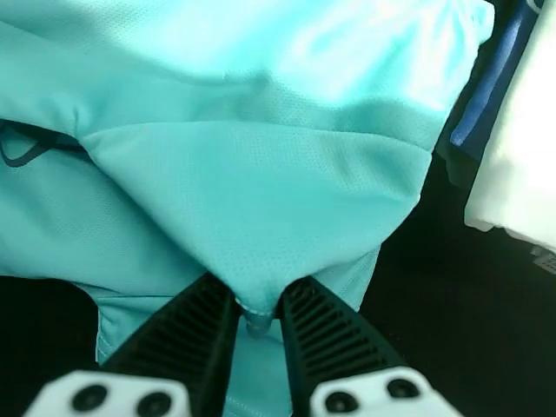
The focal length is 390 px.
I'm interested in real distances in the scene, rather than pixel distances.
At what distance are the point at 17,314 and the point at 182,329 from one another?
0.561 feet

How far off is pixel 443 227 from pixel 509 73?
0.086m

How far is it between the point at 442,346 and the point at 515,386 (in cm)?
5.8

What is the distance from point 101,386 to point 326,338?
5.0cm

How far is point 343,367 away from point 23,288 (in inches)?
7.76

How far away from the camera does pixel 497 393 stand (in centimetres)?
24.5

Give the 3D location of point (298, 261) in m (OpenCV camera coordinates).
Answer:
(0.008, 0.018, 0.121)

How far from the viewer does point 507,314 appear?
0.237 metres

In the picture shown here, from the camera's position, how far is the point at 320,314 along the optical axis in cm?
10.4

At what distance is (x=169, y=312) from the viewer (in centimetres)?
10.2

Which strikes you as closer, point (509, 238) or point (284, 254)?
point (284, 254)

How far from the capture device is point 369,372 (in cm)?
8.3

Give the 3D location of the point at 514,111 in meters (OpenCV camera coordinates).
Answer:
(0.097, -0.037, 0.159)

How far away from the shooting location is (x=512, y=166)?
0.150 meters

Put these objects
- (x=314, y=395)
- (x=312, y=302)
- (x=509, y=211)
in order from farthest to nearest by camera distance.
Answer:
(x=509, y=211), (x=312, y=302), (x=314, y=395)

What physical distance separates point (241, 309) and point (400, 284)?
0.139 m

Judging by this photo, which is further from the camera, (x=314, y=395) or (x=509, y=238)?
(x=509, y=238)

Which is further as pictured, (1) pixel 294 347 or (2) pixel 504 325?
(2) pixel 504 325

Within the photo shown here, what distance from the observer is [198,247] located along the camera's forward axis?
0.402 ft

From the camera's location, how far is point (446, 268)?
0.229m

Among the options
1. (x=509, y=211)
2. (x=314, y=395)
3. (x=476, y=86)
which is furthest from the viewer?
(x=476, y=86)

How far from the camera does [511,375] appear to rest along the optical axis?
244 mm

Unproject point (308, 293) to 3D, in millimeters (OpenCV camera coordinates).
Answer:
(10, 26, 113)
